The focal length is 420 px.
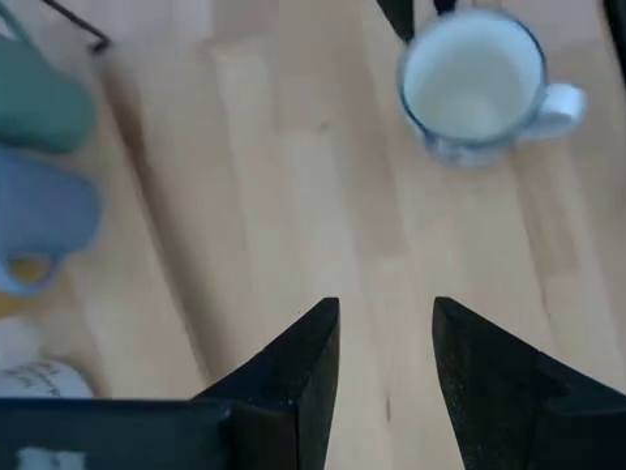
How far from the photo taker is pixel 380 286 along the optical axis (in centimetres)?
35.8

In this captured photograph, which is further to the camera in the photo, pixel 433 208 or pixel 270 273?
pixel 270 273

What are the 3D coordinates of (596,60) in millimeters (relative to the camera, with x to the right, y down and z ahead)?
(227, -139, 319)

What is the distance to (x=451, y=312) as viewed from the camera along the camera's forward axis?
0.09 m

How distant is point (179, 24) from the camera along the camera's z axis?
435 mm

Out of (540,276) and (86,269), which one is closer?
(540,276)

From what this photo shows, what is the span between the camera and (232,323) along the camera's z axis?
1.297 feet

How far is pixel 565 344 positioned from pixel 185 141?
1.252ft

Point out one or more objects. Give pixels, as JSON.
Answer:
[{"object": "mug", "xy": [472, 81]}]

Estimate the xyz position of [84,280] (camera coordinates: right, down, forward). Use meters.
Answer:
(-0.204, 0.040, 0.392)

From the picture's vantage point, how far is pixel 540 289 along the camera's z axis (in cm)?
32.0

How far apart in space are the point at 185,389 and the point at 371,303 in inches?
6.73

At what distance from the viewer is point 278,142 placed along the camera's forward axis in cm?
39.4

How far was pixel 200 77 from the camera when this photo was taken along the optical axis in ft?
1.39

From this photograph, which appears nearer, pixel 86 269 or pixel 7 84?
pixel 7 84

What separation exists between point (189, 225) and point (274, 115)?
132 mm

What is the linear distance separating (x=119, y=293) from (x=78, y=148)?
14.0 cm

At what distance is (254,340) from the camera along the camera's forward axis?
1.273 ft
